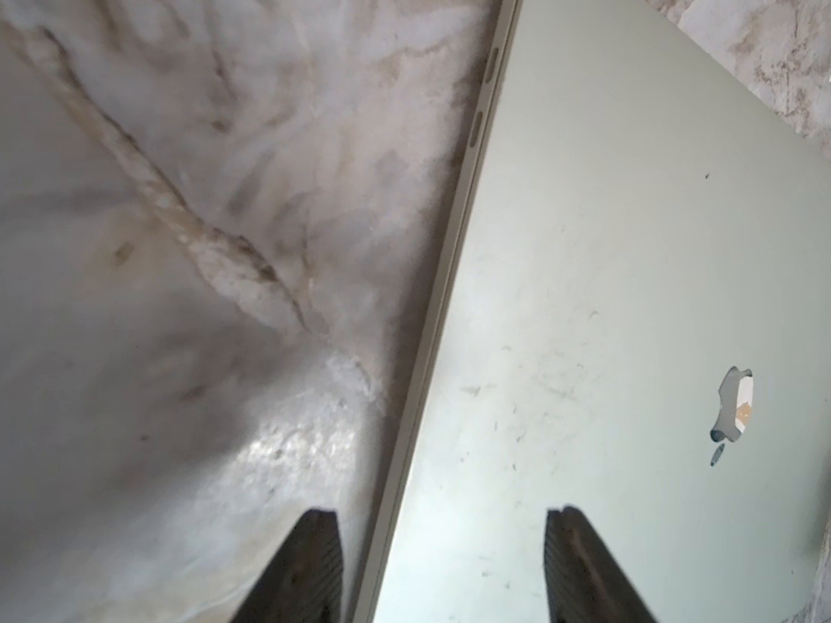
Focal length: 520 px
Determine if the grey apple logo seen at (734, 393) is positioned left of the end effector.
No

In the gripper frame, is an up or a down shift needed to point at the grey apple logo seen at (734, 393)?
It's down.

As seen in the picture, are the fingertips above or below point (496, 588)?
The fingertips appear above point (496, 588) in the picture.

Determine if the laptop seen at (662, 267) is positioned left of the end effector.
No

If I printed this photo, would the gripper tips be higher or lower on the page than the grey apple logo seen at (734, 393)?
In the photo, the gripper tips appear lower than the grey apple logo seen at (734, 393).

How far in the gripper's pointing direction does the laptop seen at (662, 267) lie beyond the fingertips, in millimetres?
The laptop seen at (662, 267) is 89 mm ahead.

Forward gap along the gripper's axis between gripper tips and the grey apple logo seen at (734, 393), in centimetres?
It's 10.0 cm.

